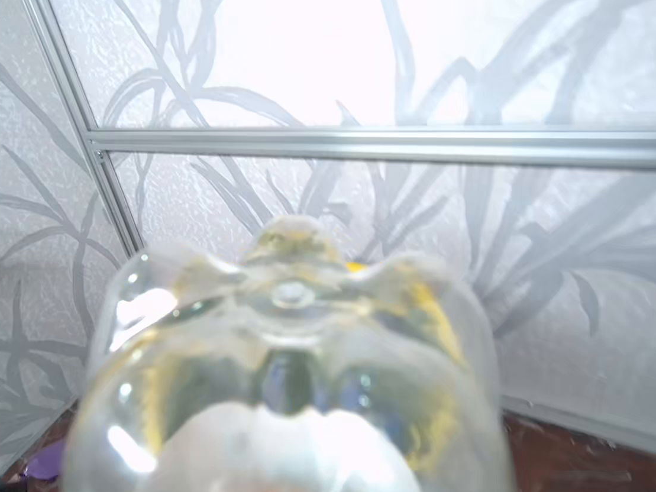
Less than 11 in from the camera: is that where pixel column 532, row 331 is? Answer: no
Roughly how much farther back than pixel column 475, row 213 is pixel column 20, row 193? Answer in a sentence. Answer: It's 3.3 in deeper.
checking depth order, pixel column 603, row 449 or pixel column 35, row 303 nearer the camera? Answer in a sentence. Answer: The nearer one is pixel column 603, row 449.
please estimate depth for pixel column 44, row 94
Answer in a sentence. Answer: Its depth is about 25.5 in.
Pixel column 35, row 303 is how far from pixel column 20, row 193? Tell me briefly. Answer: Close to 7.6 in.
